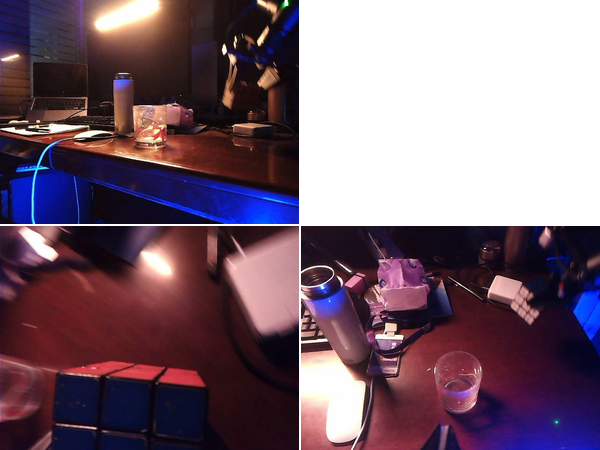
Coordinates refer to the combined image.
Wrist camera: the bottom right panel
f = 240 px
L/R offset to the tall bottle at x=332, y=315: 8.3 inches left
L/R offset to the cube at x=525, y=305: 4.6 inches right
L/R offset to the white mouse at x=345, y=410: 8.1 inches left
